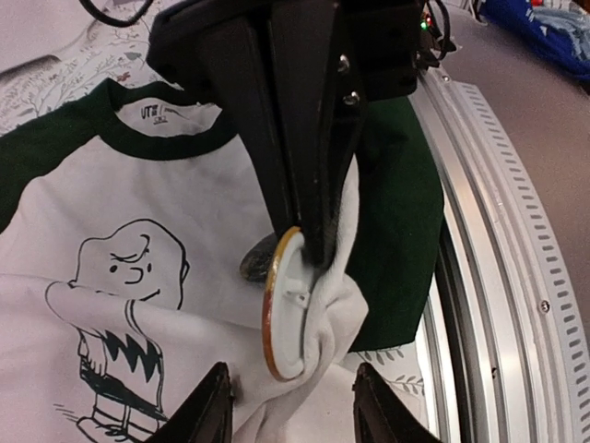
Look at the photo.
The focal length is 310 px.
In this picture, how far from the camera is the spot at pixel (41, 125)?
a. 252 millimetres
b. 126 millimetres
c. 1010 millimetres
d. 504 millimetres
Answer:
a
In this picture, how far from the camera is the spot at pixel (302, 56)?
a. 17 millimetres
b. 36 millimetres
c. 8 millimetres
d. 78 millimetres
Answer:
d
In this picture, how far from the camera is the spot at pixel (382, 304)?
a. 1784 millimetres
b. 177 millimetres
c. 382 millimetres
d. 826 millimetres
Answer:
b
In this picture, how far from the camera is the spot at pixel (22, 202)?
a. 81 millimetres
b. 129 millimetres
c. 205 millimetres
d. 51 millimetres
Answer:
c
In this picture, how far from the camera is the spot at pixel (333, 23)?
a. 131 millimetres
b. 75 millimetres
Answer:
b
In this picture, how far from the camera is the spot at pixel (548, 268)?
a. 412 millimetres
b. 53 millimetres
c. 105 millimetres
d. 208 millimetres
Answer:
d
